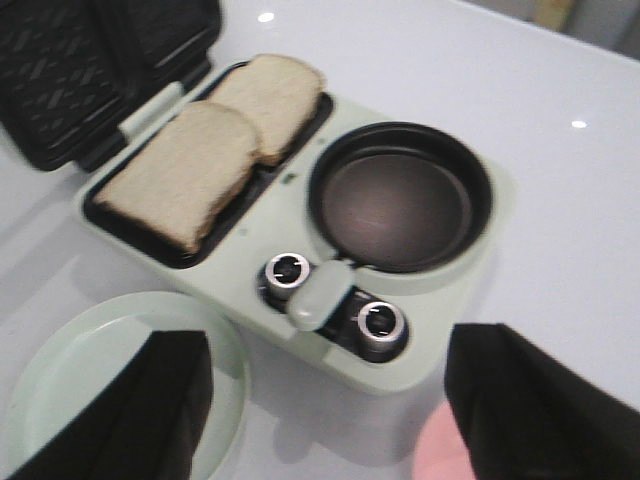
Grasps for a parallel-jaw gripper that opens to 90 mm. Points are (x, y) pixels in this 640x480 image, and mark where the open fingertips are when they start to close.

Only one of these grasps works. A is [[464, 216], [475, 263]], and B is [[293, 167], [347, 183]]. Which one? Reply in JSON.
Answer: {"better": "B", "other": "slips"}

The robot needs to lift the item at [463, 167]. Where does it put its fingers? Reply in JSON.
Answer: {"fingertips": [[455, 213], [500, 224]]}

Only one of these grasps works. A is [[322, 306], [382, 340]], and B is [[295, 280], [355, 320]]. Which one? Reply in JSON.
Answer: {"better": "B", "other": "finger_hits_object"}

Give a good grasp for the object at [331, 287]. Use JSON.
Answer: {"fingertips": [[293, 289], [349, 323]]}

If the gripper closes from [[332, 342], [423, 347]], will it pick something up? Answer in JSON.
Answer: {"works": false, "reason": "blocked"}

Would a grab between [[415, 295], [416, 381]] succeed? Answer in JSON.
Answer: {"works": false, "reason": "misses"}

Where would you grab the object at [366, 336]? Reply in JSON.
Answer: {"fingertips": [[377, 299], [380, 363]]}

